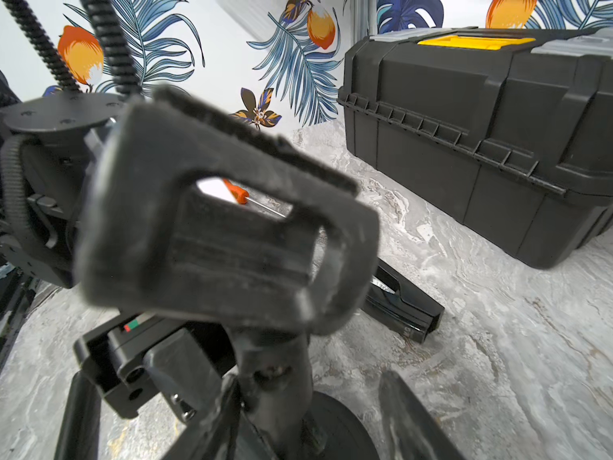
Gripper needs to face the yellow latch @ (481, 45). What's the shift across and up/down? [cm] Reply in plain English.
The move is 19 cm right and 13 cm up.

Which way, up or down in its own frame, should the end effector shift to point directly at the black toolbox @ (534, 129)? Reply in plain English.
In gripper coordinates, the vertical direction toward the black toolbox @ (534, 129) is up.

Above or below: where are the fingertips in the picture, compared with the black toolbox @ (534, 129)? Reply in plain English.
In the picture, the fingertips are below the black toolbox @ (534, 129).

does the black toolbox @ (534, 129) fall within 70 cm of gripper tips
yes

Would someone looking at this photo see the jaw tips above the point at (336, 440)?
Yes.

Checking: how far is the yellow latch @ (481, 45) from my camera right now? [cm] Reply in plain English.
It's roughly 30 cm from the lens.

